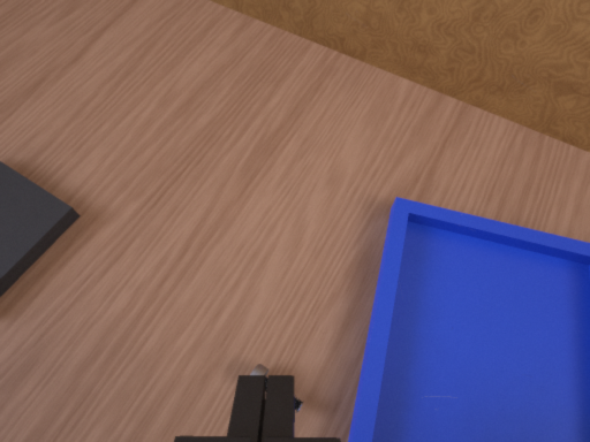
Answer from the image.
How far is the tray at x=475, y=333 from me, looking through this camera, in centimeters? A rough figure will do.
19cm
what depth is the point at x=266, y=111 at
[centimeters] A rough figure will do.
25cm
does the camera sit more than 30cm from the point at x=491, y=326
No
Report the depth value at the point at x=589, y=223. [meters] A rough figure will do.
0.22m
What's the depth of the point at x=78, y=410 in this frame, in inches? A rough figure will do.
7in
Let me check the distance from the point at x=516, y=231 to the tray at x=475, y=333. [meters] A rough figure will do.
0.06m
